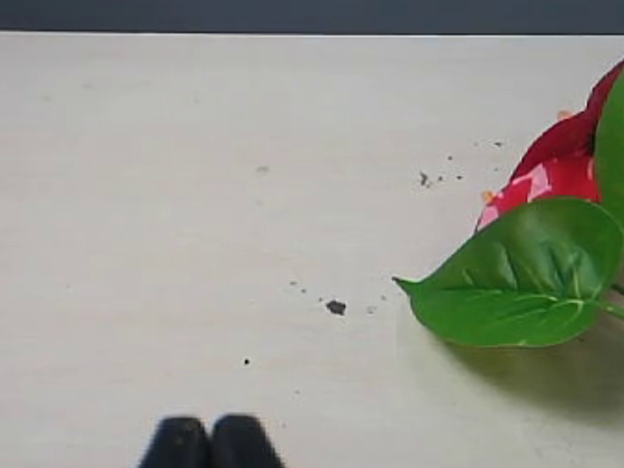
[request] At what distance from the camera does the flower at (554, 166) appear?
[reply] approximately 399 millimeters
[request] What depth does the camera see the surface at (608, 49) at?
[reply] approximately 657 millimeters
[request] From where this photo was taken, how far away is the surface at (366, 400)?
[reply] approximately 364 millimeters
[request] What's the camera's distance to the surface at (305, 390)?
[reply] approximately 366 millimeters
